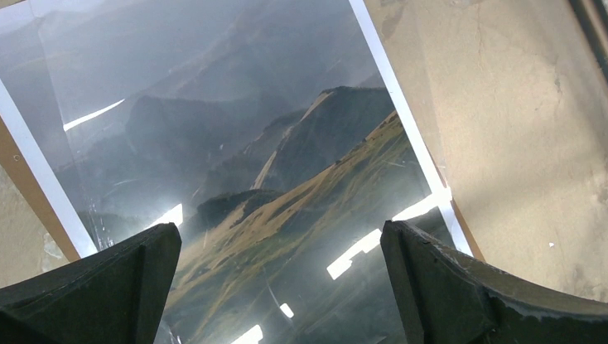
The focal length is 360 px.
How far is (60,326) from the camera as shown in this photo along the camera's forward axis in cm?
7.4

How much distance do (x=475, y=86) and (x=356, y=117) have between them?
0.12 m

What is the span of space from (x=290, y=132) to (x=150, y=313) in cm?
20.4

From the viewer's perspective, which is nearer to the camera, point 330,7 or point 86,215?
point 86,215

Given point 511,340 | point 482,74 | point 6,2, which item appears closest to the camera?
point 511,340

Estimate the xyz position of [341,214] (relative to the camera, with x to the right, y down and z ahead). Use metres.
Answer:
(0.033, 0.037, 0.314)

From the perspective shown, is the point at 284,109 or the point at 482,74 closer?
the point at 284,109

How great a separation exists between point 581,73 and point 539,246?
18.3 cm

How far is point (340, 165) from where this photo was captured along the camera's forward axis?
312mm

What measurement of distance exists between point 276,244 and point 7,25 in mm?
261

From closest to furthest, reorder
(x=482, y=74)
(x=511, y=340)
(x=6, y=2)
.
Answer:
(x=511, y=340) < (x=6, y=2) < (x=482, y=74)

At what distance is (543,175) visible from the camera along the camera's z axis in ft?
1.18

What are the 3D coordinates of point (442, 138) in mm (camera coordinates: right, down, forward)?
(130, -31, 334)

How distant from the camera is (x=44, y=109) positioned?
26.2cm

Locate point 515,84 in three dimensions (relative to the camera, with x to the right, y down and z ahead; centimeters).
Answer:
(20.8, -8.6, 34.8)

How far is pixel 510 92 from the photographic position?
34.7cm

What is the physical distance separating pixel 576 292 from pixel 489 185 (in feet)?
0.52

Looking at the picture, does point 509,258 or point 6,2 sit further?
point 509,258

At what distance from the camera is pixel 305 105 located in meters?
0.30

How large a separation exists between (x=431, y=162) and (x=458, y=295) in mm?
260

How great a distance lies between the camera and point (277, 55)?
29.6cm

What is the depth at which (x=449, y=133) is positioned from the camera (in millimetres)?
335

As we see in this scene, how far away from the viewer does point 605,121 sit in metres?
0.37
